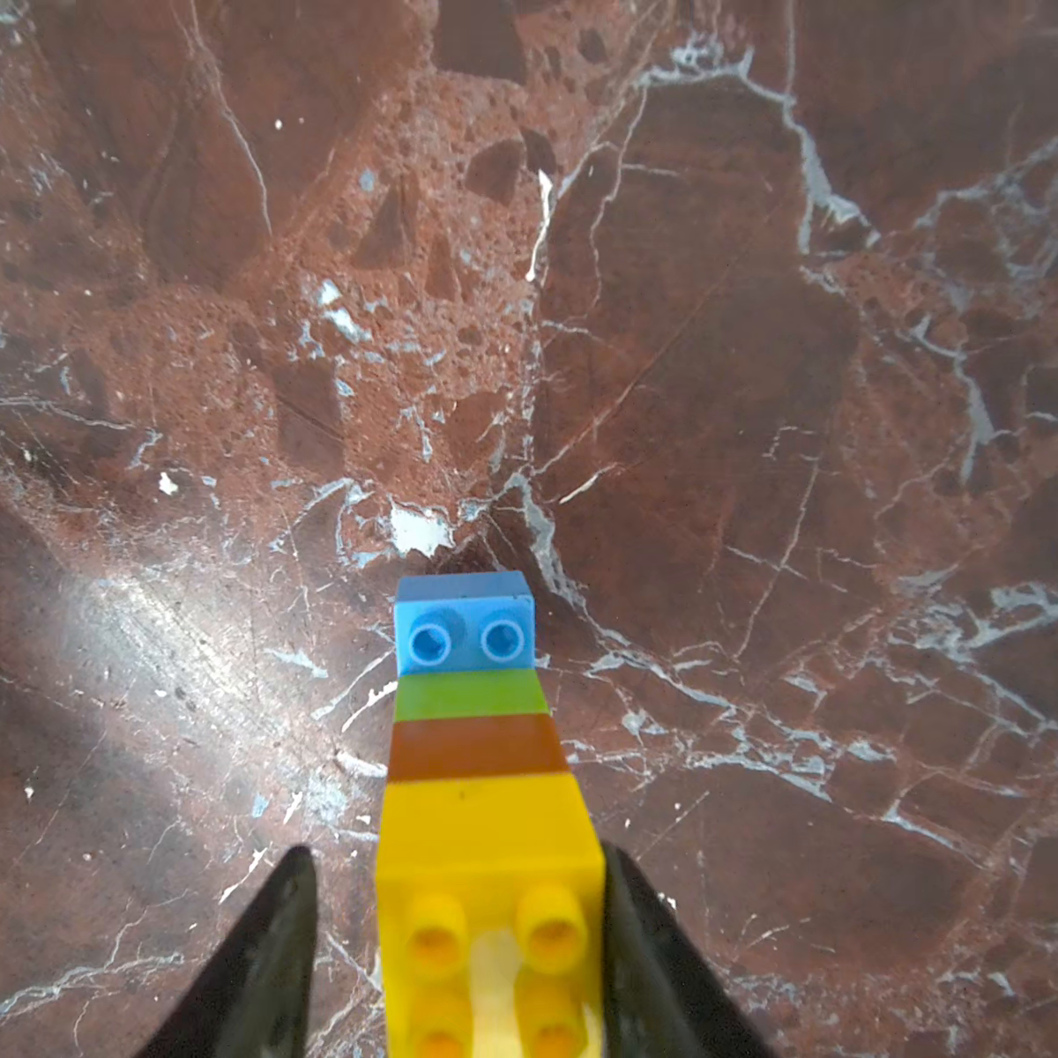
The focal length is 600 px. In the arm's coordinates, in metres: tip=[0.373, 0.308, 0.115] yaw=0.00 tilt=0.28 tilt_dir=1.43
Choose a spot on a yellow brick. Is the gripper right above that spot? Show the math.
Yellow brick: at (491, 865)
Going straight down, the gripper lands at: (456, 872)
Error right in the image ≈ 0.004 m
Error up in the image ≈ 0.011 m
Image right, in the arm's axes = (cos(yaw), sin(yaw)) = (cos(0.00), sin(0.00)) = (1.000, 0.000)
Image up, in the arm's axes = (-sin(yaw), cos(yaw)) = (0.000, 1.000)
Move = error right · image right + error up · image up = 0.004 · (1.000, 0.000) + 0.011 · (0.000, 1.000) = (0.004, 0.011) m
Goal = tip + move = (0.373, 0.308) + (0.004, 0.011) = (0.377, 0.319) m
Distance to move = √(0.004² + 0.011²) = 0.012 m
Lined up (within 0.02 m)? 0.012 < 0.02, so yes
